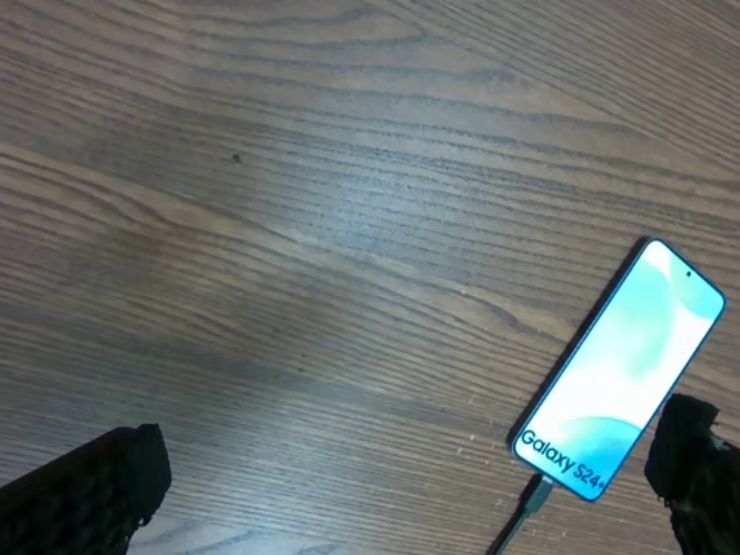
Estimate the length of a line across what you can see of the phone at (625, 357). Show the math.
True span ≈ 15.5 cm
Endpoints: (548, 475), (689, 263)
Apparent span = √((689 − 548)² + (475 − 263)²) = 255 px
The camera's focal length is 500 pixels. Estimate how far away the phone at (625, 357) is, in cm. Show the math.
Depth = focal length × true span ÷ apparent span = 500 × 15.5 ÷ 255 = 30.4 cm
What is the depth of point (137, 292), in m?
0.242
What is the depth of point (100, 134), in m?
0.230
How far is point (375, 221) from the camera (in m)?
0.265
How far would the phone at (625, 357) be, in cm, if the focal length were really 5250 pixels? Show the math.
Depth = focal length × true span ÷ apparent span = 5250 × 15.5 ÷ 255 = 319.1 cm
